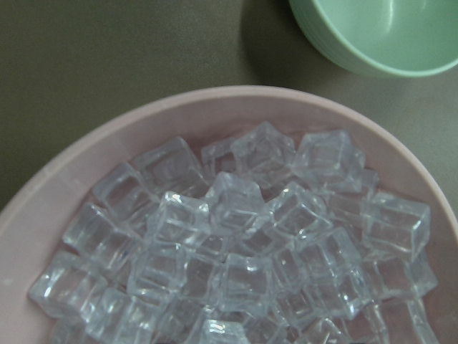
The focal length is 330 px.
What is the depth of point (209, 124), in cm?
14.1
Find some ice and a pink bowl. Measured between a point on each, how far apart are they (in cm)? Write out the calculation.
Ice: pixel (70, 286), depth: about 14.4 cm
Pink bowl: pixel (209, 115), depth: about 13.0 cm
Offset across the image: about 9.5 cm
Depth offset = 14.4 - 13.0 = 1.4 cm
Distance = sqrt(offset across the image^2 + depth offset^2) = sqrt(9.5^2 + 1.4^2) = 9.6 cm
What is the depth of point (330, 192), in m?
0.15
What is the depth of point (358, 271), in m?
0.16
